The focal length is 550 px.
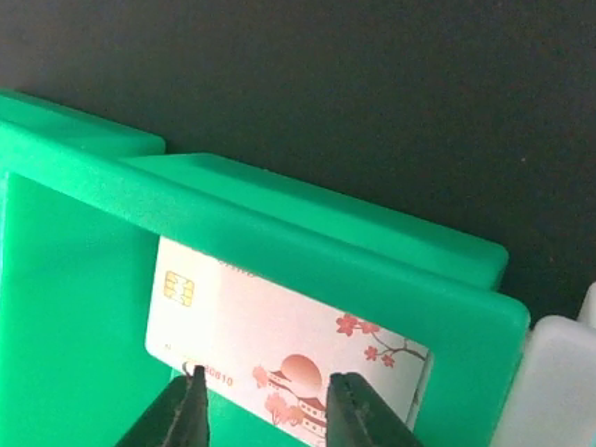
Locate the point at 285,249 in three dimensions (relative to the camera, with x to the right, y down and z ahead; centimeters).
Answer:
(-0.2, 0.5, 10.2)

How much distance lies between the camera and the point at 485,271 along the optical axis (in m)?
0.128

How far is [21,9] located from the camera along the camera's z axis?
0.228m

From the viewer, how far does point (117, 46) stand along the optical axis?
203 millimetres

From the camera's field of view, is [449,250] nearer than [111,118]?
Yes

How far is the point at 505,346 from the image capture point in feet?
0.286

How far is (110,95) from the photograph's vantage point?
208mm

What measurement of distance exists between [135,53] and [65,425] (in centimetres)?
13.2

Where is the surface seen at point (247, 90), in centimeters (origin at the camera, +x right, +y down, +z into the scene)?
(-1.7, -4.4, 17.8)

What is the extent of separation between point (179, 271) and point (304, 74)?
0.071m

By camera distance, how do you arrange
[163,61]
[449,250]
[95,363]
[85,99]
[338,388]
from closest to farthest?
[338,388]
[449,250]
[95,363]
[163,61]
[85,99]

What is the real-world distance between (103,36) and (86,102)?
1.07 inches

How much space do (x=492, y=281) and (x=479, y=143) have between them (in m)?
0.041

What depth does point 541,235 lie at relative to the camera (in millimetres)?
146

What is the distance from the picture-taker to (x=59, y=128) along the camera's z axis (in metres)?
0.165

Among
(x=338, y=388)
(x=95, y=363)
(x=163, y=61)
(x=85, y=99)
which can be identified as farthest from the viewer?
(x=85, y=99)

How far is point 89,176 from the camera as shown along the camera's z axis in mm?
120

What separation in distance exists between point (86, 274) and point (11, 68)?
13.9 centimetres

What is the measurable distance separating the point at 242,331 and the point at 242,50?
91 mm

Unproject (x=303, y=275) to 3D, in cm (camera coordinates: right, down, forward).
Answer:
(0.1, 1.0, 10.1)

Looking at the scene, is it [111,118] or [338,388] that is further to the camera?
[111,118]

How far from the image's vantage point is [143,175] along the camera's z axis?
0.378 feet

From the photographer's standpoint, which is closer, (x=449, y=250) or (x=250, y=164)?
(x=449, y=250)
